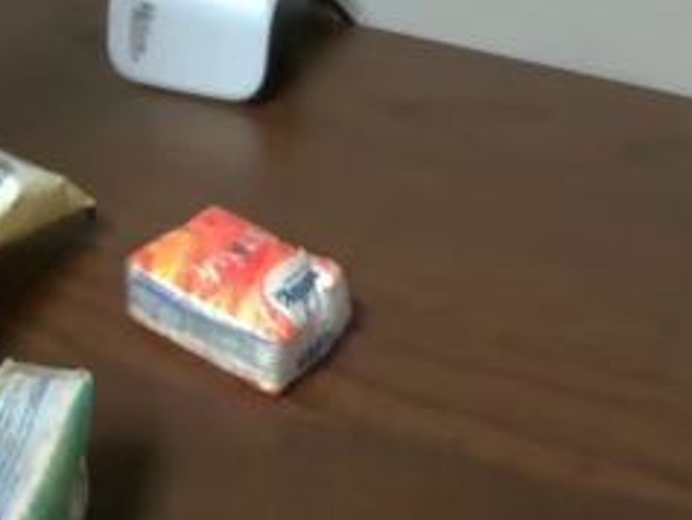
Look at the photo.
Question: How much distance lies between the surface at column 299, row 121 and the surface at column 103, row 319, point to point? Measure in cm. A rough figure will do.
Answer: about 18 centimeters

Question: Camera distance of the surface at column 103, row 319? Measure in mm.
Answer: about 375 millimeters

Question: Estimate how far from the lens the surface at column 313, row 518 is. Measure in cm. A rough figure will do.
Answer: about 31 centimeters

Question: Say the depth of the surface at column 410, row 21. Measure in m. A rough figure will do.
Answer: about 0.62 meters

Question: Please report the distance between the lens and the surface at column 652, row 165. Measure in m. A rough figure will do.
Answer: about 0.51 meters

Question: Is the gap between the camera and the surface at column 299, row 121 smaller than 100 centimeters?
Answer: yep

